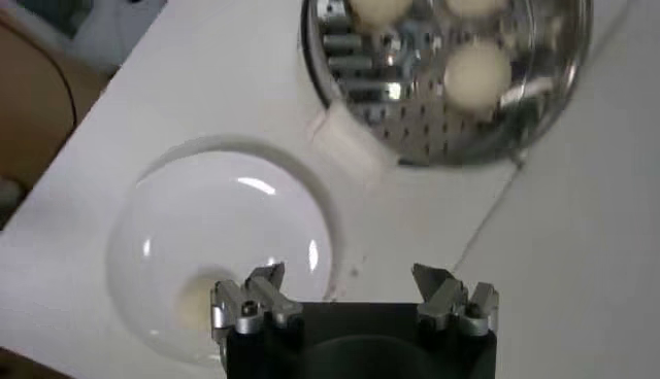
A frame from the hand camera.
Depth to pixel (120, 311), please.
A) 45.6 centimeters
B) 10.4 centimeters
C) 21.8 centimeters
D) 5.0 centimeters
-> A
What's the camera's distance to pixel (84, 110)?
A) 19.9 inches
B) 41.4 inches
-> B
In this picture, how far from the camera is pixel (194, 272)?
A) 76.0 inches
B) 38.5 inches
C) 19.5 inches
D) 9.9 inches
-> C
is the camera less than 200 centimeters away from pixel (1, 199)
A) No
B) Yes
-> B
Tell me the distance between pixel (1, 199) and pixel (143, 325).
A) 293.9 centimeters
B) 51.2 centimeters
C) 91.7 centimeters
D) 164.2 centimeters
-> C
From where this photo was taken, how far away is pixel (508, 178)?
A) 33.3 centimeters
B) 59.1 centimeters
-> B
